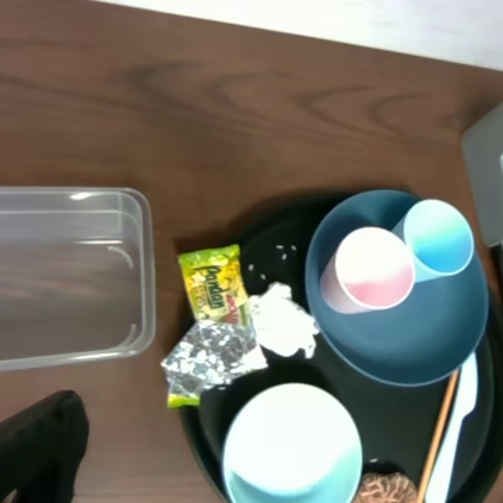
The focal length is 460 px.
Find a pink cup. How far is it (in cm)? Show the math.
Location: (369, 271)
Edge pixels: (361, 227), (372, 309)
Size in the image = √((372 − 361)² + (309 − 227)²) = 83 px
True size ≈ 7.4 cm
Depth = focal length × true size ÷ size in the image = 460 × 7.4 ÷ 83 = 41.0 cm
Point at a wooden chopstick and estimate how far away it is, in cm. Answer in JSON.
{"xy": [453, 379], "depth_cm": 48.5}
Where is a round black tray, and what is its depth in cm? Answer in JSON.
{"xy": [394, 426], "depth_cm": 45.7}
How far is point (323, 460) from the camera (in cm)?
42.0
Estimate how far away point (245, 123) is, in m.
0.52
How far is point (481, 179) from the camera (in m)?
0.56
